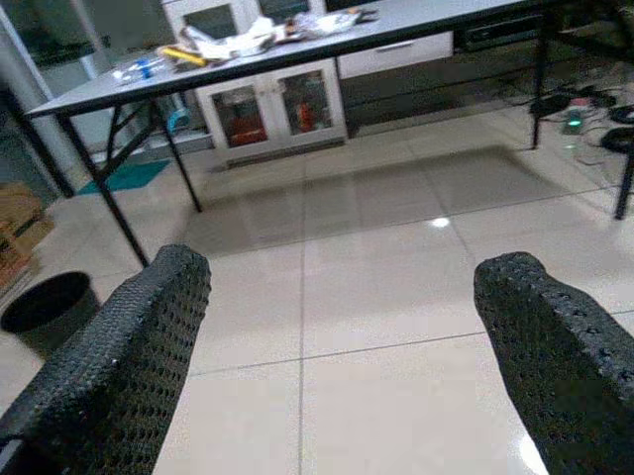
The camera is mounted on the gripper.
Operator: Verify: point [231, 67] has smaller depth from the camera than point [579, 398].
A. No
B. Yes
Robot: A. No
Operator: If you measured from the camera, would point [144, 70] or point [530, 376] be closer?
A. point [530, 376]
B. point [144, 70]
Robot: A. point [530, 376]
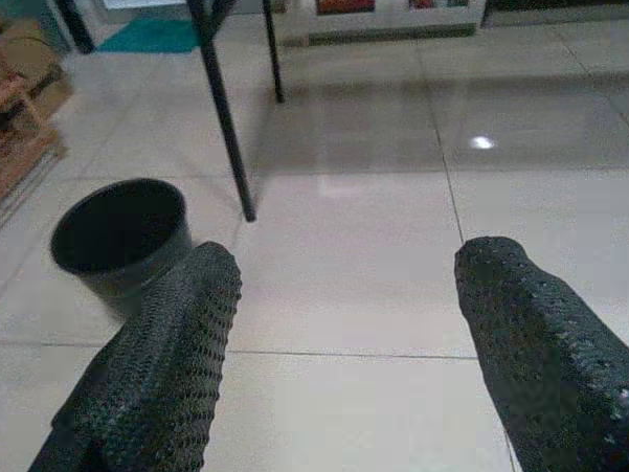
Operator: Verify: point [40, 354] has smaller depth from the camera than point [532, 360].
A. No
B. Yes
Robot: A. No
Operator: If you measured from the camera, would point [488, 225] or point [490, 295] be closer?
A. point [490, 295]
B. point [488, 225]
Robot: A. point [490, 295]
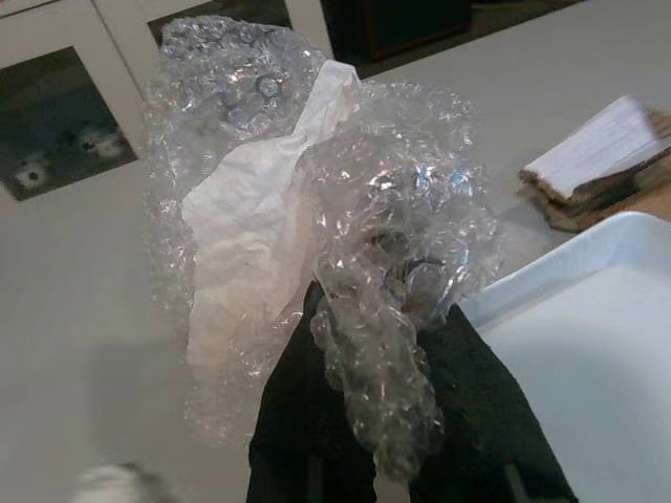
Operator: Verify: point [394, 309] has smaller depth from the camera than point [204, 140].
A. Yes
B. No
Robot: A. Yes
Operator: If you measured from the camera, would point [241, 122] or point [397, 160] be closer?
A. point [241, 122]
B. point [397, 160]
Robot: B. point [397, 160]
